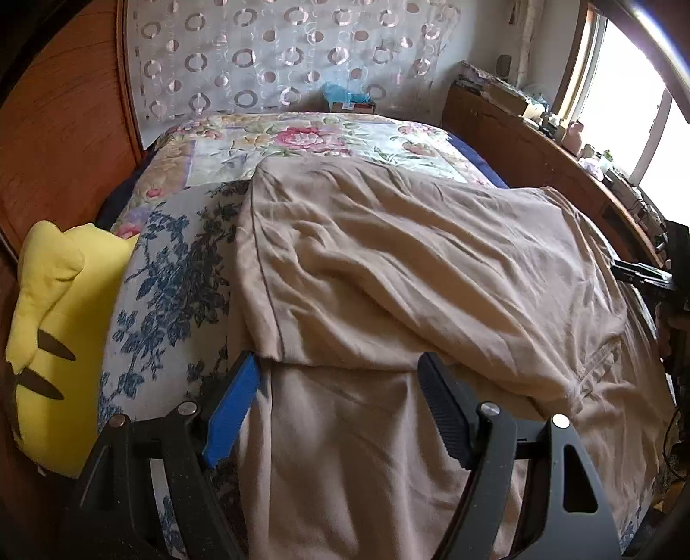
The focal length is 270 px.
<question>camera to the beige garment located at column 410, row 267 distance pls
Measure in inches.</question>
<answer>6.1</answer>
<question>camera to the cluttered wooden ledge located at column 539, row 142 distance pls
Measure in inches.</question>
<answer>40.2</answer>
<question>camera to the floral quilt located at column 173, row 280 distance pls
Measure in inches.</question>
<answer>5.7</answer>
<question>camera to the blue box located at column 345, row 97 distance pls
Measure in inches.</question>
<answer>55.8</answer>
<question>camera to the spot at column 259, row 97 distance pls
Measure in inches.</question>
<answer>54.4</answer>
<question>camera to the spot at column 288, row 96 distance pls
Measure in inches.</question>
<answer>56.5</answer>
